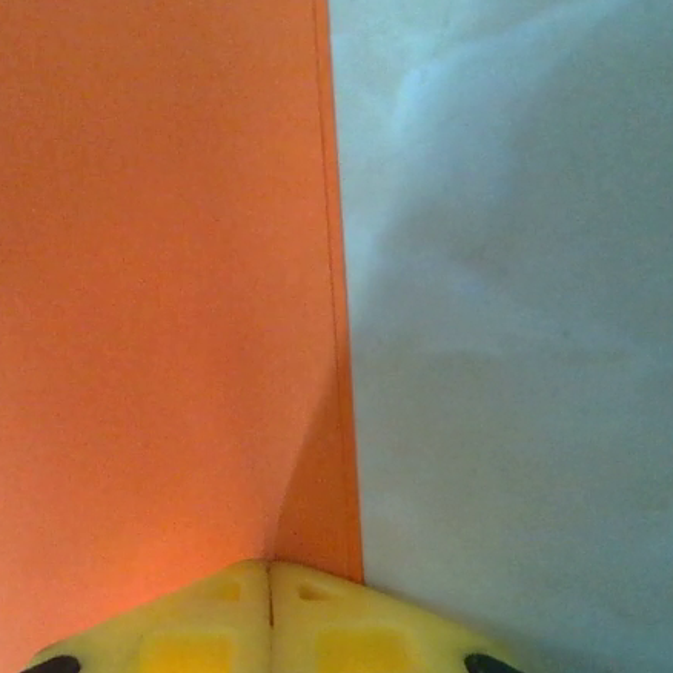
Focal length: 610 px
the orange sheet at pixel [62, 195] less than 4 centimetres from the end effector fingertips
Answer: Nope.
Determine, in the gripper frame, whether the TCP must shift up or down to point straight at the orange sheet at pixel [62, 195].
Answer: Up.
